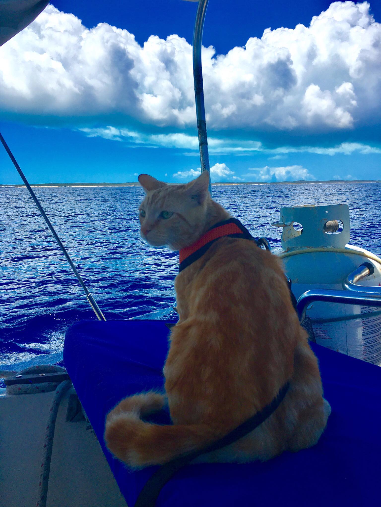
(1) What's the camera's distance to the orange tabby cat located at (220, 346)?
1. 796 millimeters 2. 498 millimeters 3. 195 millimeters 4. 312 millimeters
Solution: 2.
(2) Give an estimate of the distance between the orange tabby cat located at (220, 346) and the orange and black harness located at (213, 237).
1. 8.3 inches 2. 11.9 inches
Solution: 1.
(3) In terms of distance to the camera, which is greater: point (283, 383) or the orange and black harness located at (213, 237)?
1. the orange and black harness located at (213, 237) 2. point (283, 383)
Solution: 1.
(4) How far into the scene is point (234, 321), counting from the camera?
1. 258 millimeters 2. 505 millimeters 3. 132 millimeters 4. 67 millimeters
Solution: 2.
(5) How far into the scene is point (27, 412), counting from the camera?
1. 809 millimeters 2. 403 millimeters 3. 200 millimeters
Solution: 1.
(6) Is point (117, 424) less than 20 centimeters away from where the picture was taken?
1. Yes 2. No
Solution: 2.
